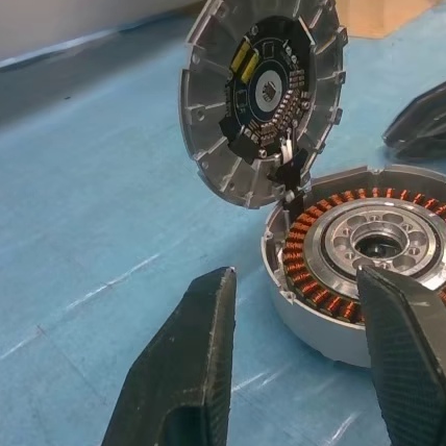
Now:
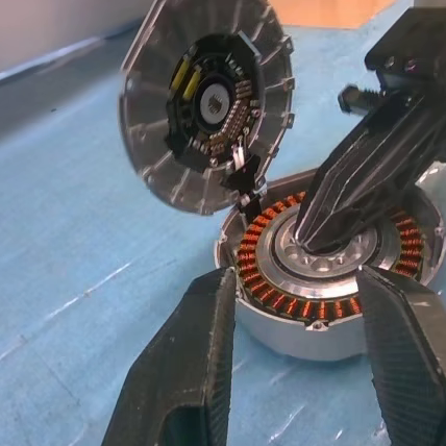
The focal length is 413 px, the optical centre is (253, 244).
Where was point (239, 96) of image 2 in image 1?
[291, 85]
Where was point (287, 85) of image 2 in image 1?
[338, 79]
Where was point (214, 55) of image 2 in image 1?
[272, 40]
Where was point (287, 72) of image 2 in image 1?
[338, 65]
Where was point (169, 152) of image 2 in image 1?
[223, 138]
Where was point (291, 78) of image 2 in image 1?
[342, 72]
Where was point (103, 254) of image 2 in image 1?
[126, 246]
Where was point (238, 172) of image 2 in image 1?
[285, 165]
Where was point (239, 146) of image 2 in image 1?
[287, 138]
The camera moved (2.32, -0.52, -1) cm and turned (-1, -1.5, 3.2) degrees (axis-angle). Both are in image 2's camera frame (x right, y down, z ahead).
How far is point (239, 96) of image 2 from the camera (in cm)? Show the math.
Match in image 1: (291, 85)
Lens distortion: small
Corrected for the turn = (291, 85) rotated by (1, 1.5, -3.2) degrees = (293, 74)
Shift in x = 293 - 239 = 54 px
Pixels from centre = 293 - 253 = 40 px
Depth = (focal length * move right - pixels from centre * move ahead) / shift = (413 * 2.32 - 40 * (-1)) / 54 = (958.16 - (-40)) / 54 = 998.16 / 54 = 18.5 cm
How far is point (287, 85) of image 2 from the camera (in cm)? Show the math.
Match in image 1: (338, 79)
Lens distortion: small
Corrected for the turn = (338, 79) rotated by (1, 1.5, -3.2) degrees = (340, 65)
Shift in x = 340 - 287 = 53 px
Pixels from centre = 340 - 253 = 87 px
Depth = (focal length * move right - pixels from centre * move ahead) / shift = (413 * 2.32 - 87 * (-1)) / 53 = (958.16 - (-87)) / 53 = 1045.16 / 53 = 19.7 cm
